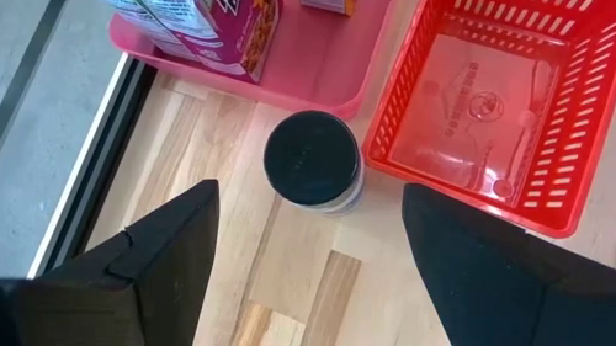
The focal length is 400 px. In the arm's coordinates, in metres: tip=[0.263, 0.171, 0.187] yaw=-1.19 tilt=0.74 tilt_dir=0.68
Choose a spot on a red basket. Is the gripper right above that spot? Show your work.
Red basket: pixel (489, 126)
Where the gripper would land: (360, 243)
Gap right in the picture ≈ 0.092 m
Gap up in the picture ≈ 0.075 m
Picture right, in the arm's axes = (cos(yaw), sin(yaw)) = (cos(-1.19), sin(-1.19)) = (0.372, -0.928)
Picture up, in the arm's axes = (-sin(yaw), cos(yaw)) = (0.928, 0.372)
Move = gap right × picture right + gap up × picture up = 0.092 × (0.372, -0.928) + 0.075 × (0.928, 0.372) = (0.104, -0.057) m
Goal = tip + move = (0.263, 0.171) + (0.104, -0.057) = (0.367, 0.114) m
Distance to move = √(0.104² + (-0.057)²) = 0.119 m
Lined up (within 0.02 m)? 0.119 ≥ 0.02, so no
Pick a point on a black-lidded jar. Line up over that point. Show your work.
Black-lidded jar: pixel (314, 169)
Where the gripper would land: (360, 243)
Gap right in the picture ≈ -0.012 m
Gap up in the picture ≈ 0.025 m
Picture right, in the arm's axes = (cos(yaw), sin(yaw)) = (cos(-1.19), sin(-1.19)) = (0.372, -0.928)
Picture up, in the arm's axes = (-sin(yaw), cos(yaw)) = (0.928, 0.372)
Move = gap right × picture right + gap up × picture up = -0.012 × (0.372, -0.928) + 0.025 × (0.928, 0.372) = (0.019, 0.020) m
Goal = tip + move = (0.263, 0.171) + (0.019, 0.020) = (0.282, 0.191) m
Distance to move = √(0.019² + 0.020²) = 0.028 m
Lined up before the move (within 0.02 m)? 0.028 ≥ 0.02, so no
